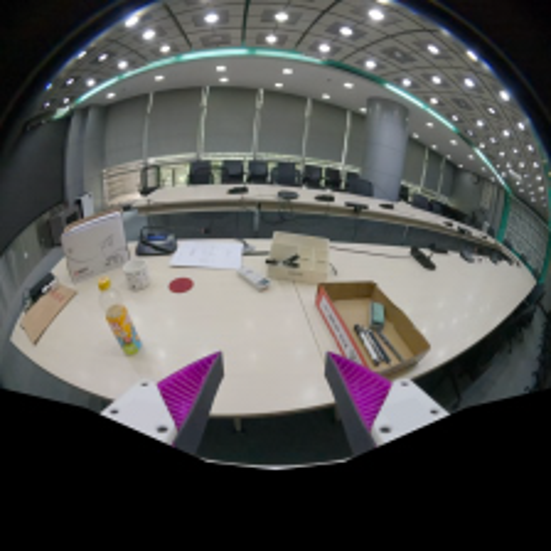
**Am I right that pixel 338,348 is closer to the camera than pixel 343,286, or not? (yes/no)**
yes

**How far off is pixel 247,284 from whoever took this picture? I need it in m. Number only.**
0.74

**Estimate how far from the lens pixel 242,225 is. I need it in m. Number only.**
2.35

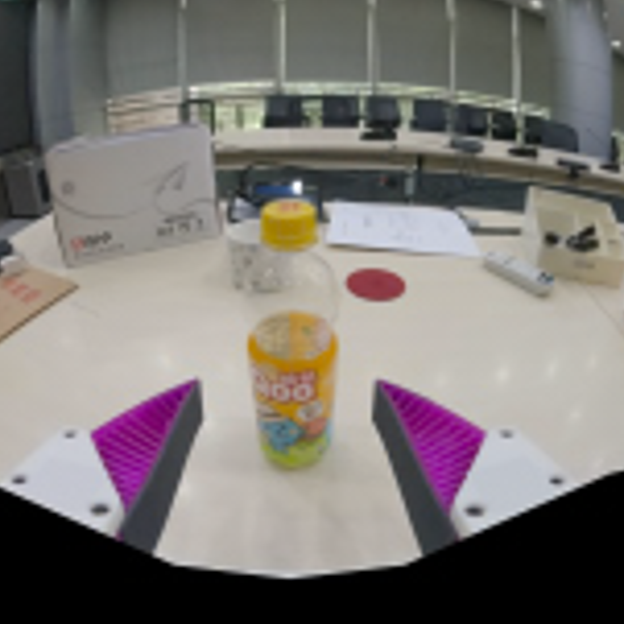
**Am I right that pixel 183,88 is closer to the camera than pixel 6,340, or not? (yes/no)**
no

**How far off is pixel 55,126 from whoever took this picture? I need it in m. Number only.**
3.29

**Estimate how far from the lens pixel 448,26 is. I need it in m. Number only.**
3.98

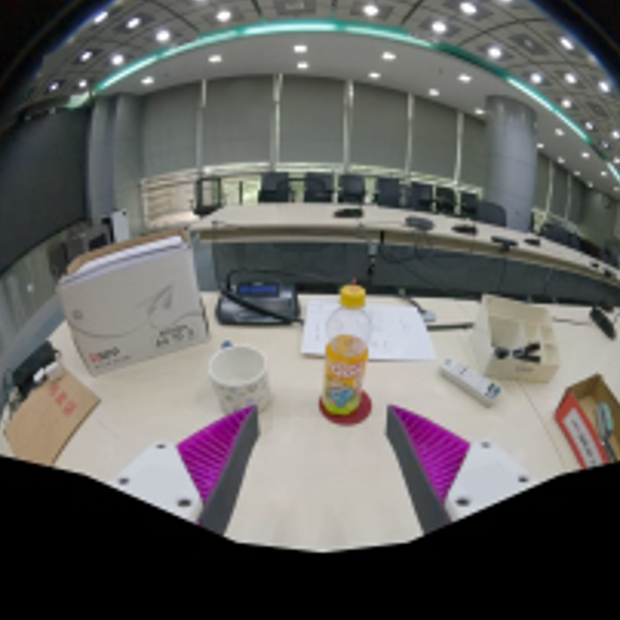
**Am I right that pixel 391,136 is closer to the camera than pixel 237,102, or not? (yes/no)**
no

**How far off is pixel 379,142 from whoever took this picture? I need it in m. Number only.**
4.46

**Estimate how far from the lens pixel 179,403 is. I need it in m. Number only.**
0.42

